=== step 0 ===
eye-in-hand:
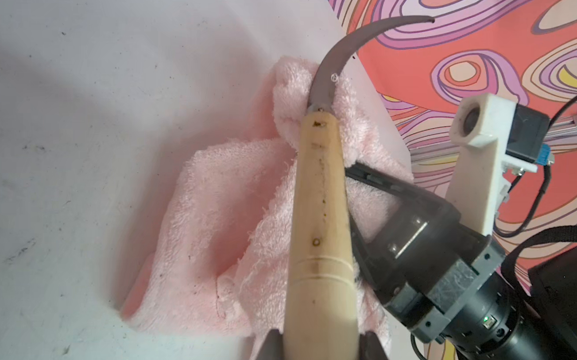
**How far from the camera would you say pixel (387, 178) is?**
approx. 178 mm

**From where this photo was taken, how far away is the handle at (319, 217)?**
approx. 116 mm

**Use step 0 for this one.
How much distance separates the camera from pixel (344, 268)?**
approx. 103 mm

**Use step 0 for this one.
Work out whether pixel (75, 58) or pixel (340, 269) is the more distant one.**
pixel (75, 58)

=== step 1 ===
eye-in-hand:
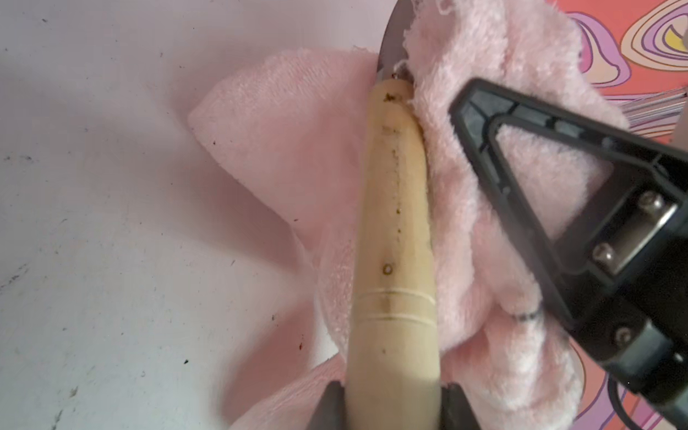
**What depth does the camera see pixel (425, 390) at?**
approx. 88 mm

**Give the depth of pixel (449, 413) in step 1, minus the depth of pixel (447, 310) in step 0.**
-67 mm

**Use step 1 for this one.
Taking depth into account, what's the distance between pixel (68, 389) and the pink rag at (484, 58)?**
approx. 196 mm

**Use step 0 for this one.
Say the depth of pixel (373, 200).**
approx. 184 mm

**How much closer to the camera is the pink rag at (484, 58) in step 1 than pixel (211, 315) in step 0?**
65 mm

